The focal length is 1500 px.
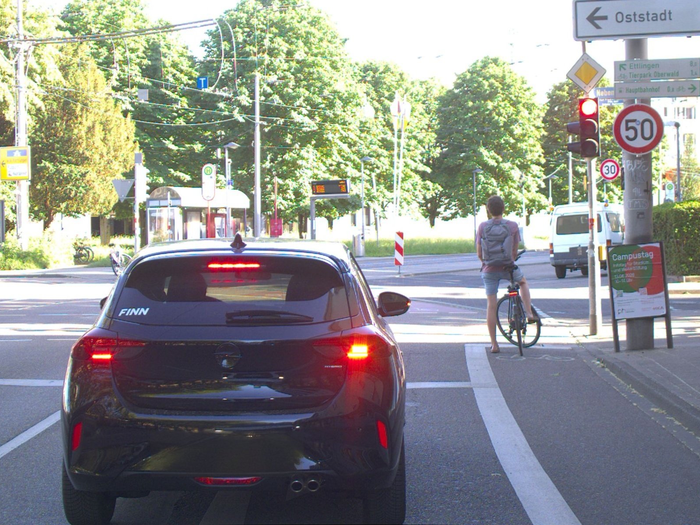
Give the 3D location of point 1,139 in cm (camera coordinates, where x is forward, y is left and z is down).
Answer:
(6430, 1500, -524)

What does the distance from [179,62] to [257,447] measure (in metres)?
70.7

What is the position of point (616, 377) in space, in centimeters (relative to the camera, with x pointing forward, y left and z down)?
(1532, -272, 116)

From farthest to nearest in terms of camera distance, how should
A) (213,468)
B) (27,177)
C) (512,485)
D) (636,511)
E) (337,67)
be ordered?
1. (337,67)
2. (27,177)
3. (512,485)
4. (636,511)
5. (213,468)

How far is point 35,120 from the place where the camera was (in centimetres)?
5560

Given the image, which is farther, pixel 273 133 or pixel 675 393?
pixel 273 133

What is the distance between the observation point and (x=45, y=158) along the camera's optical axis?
54.6 m

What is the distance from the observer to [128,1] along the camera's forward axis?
248ft

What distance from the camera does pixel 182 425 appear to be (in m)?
6.89

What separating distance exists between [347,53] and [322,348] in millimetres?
70395

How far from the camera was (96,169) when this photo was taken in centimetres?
6262

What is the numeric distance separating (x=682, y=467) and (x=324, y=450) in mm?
3516

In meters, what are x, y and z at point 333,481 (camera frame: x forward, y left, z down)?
(6.96, 0.08, 1.01)

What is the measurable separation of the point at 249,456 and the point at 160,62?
227ft

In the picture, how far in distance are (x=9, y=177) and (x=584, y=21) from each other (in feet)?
155

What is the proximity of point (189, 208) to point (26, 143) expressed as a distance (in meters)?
7.09

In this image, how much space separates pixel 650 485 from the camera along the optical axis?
353 inches

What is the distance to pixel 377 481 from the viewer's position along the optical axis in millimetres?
7068

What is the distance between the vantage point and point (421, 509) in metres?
8.20

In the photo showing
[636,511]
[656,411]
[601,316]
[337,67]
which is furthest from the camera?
[337,67]

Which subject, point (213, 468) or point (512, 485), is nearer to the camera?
point (213, 468)

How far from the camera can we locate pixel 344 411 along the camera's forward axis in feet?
22.9

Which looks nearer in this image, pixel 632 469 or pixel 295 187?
pixel 632 469
